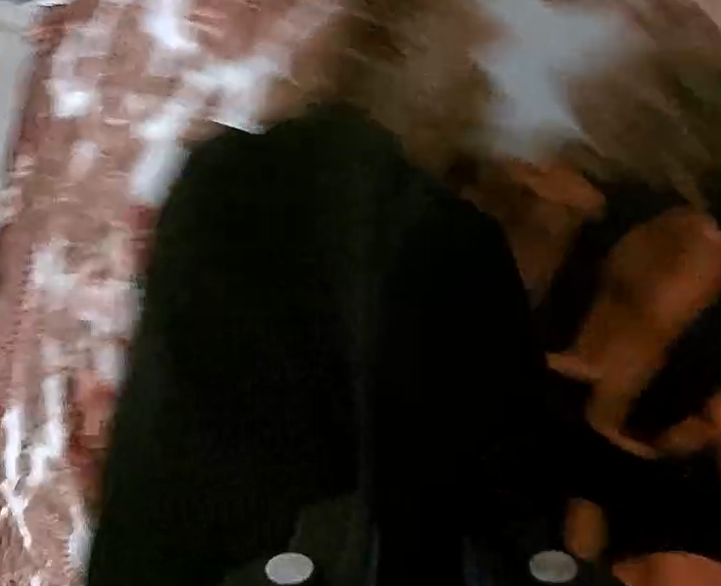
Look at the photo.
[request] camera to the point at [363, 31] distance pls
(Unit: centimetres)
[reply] 36.1 centimetres.
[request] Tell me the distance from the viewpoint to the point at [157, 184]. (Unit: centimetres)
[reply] 51.0 centimetres.
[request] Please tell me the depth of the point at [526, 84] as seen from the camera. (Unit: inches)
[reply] 10.4 inches.
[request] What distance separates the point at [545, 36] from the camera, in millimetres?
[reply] 261 millimetres.
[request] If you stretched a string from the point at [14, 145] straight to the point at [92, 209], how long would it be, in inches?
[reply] 20.8 inches.
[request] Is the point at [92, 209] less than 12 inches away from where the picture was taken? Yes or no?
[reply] No.
